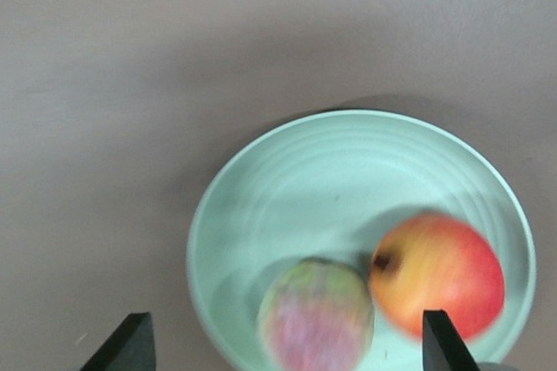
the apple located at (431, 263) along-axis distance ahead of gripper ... 9 cm
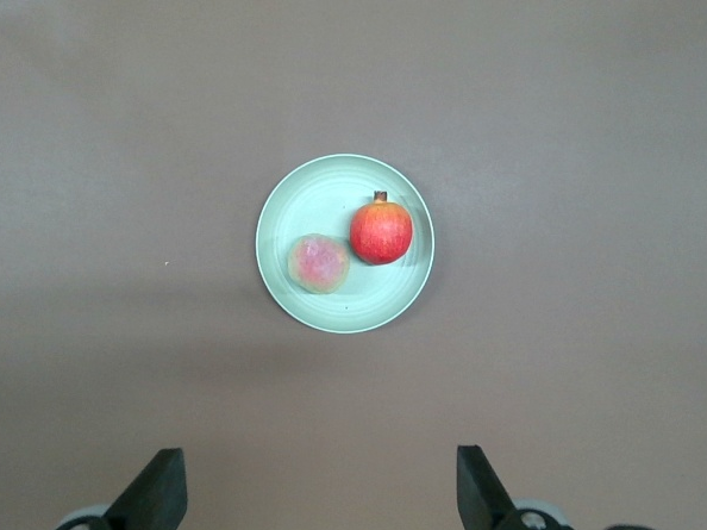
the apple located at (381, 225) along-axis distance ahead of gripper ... 38 cm
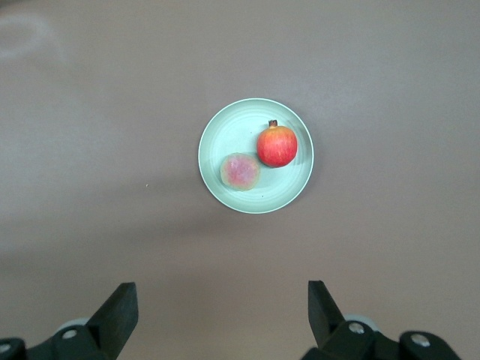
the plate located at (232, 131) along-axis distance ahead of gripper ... 43 cm
